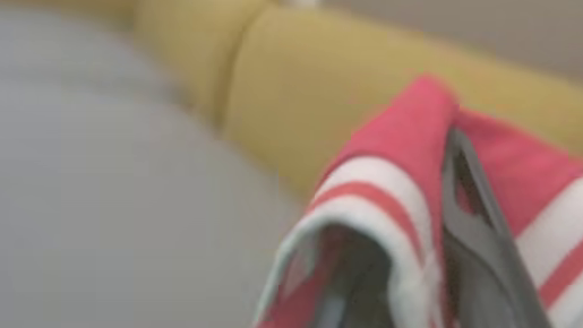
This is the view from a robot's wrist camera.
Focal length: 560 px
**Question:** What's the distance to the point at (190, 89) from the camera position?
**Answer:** About 173.2 cm.

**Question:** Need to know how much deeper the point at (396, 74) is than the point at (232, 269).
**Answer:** About 13.6 cm.

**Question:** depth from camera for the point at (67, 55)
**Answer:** About 202.4 cm.

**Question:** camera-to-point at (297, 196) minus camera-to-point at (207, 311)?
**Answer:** About 45.0 cm.

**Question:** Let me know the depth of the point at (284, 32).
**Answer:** About 128.1 cm.

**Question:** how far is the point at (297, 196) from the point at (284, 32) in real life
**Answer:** About 39.9 cm.

